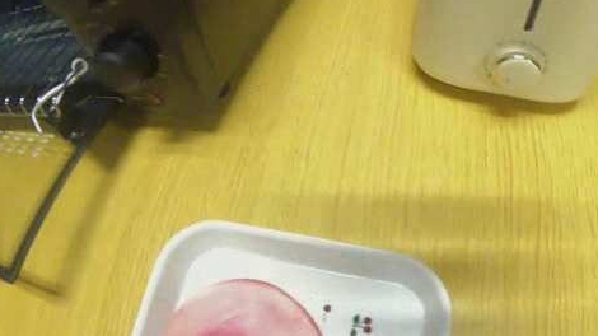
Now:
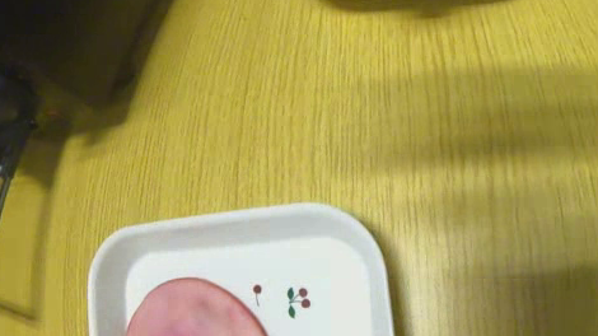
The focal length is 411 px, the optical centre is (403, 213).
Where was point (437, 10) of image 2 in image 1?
[508, 111]
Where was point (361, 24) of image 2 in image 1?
[450, 108]
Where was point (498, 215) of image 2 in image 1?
[536, 275]
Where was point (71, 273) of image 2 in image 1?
[128, 256]
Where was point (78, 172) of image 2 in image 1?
[153, 164]
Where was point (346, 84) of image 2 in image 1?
[437, 156]
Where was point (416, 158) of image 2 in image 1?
[487, 233]
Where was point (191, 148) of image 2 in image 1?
[292, 174]
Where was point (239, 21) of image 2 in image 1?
[341, 72]
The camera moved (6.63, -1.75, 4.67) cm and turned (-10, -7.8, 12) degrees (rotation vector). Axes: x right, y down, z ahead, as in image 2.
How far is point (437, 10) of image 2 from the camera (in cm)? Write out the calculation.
Match in image 1: (508, 111)
Lens distortion: too large to triangulate
Depth by eye: about 19.4 cm
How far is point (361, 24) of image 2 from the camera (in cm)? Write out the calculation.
Match in image 1: (450, 108)
Lens distortion: too large to triangulate
Depth by eye: about 19.7 cm
